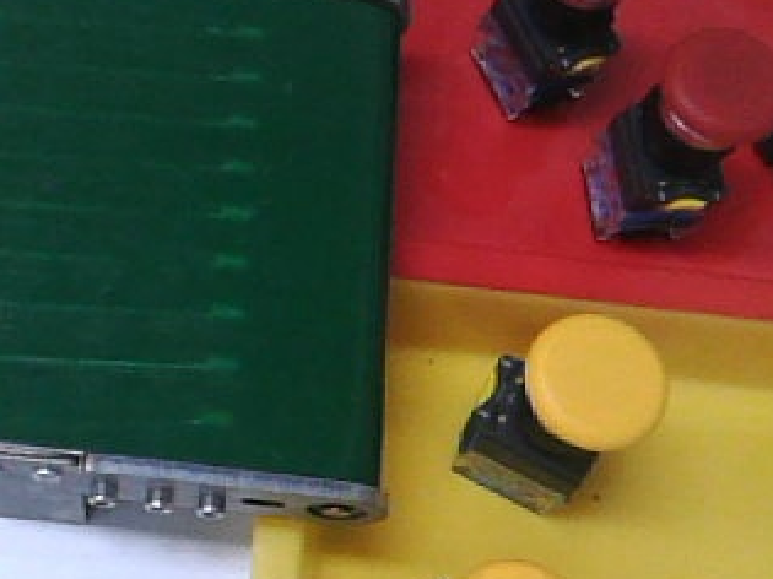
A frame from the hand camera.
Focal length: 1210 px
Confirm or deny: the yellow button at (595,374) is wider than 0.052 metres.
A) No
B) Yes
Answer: A
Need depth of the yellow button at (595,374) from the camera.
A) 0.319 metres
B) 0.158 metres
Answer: A
